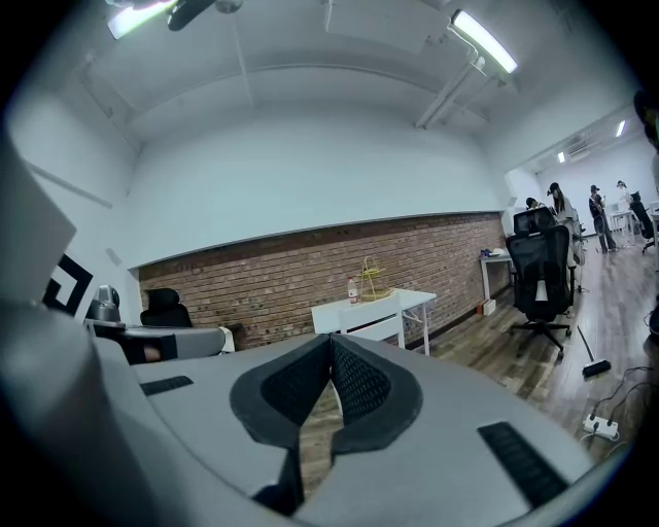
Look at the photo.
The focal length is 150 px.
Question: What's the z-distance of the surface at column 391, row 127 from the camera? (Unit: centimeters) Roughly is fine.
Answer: 158 cm, roughly.

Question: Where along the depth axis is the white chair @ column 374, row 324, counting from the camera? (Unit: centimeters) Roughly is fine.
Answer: That's 82 cm.

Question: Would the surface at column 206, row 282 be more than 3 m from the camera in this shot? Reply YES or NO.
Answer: NO

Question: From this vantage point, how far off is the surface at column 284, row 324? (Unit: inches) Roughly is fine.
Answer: The depth is 52 in.

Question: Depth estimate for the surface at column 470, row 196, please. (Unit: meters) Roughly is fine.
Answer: I'd say 1.70 m.

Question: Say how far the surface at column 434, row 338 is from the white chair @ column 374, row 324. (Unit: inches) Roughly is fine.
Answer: Just about 53 in.

